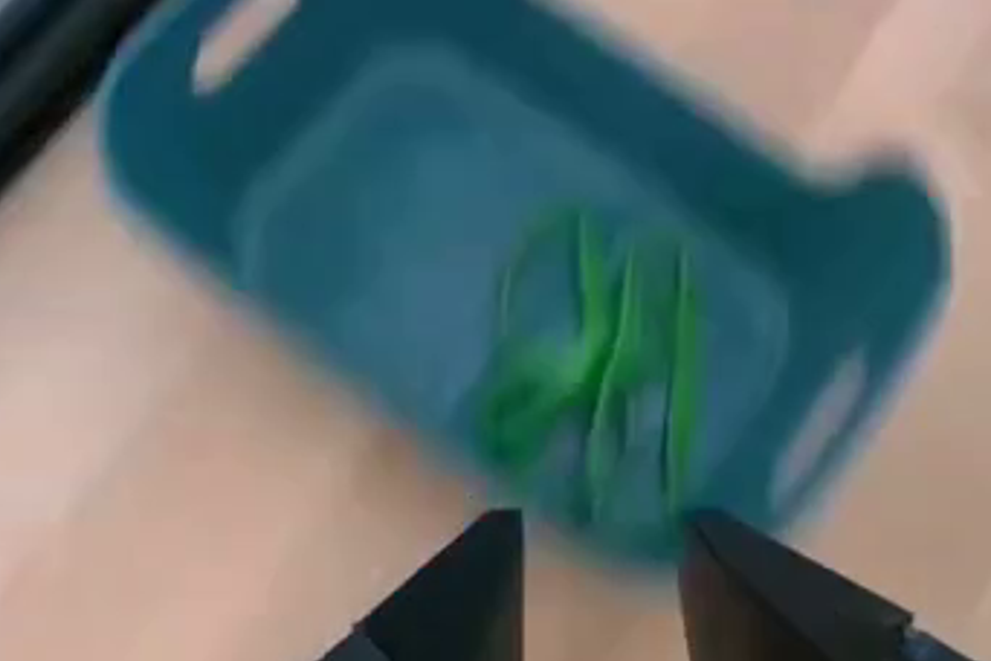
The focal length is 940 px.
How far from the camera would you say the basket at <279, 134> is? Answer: 8.7 in
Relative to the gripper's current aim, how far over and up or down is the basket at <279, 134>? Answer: 2.6 in left, 1.5 in up
